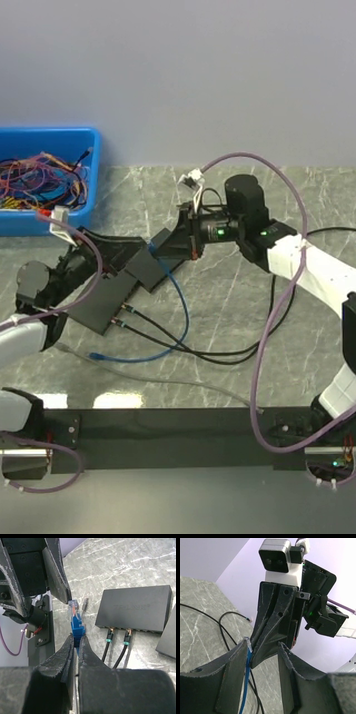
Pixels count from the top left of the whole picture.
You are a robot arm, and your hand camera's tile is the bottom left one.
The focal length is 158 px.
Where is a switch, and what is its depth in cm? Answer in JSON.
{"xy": [134, 610], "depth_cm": 34.1}
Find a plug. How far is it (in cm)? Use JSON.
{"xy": [75, 618], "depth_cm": 13.0}
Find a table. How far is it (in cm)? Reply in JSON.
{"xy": [132, 560], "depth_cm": 42.6}
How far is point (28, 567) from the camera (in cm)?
18.1
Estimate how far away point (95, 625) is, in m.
0.396
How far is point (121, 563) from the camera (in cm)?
44.5
